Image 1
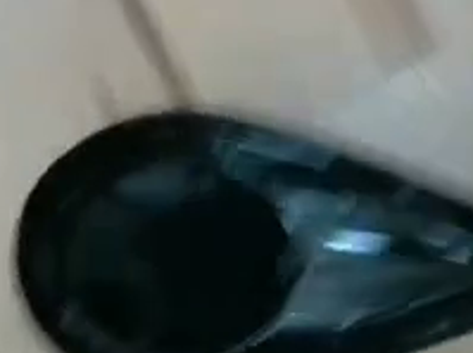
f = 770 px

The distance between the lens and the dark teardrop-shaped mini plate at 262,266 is 135 millimetres.
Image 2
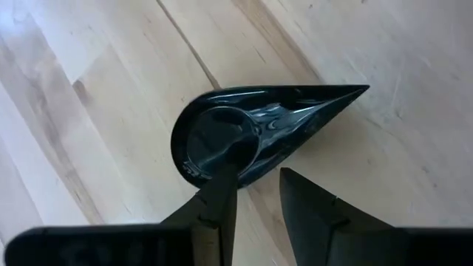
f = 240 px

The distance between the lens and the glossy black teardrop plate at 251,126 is 106 millimetres.
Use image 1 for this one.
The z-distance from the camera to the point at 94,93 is 143 millimetres.
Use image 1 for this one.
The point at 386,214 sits 135 millimetres from the camera.
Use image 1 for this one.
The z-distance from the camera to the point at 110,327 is 137 millimetres.
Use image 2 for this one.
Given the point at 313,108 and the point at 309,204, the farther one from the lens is the point at 313,108.
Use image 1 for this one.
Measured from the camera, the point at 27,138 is 143 millimetres away.
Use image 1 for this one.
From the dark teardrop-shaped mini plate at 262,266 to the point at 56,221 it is 38 millimetres.
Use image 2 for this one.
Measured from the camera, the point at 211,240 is 52 millimetres away.
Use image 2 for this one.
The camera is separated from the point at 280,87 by 100 millimetres.
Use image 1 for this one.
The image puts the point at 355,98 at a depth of 140 millimetres.
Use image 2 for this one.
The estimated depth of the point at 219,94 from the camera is 109 millimetres.
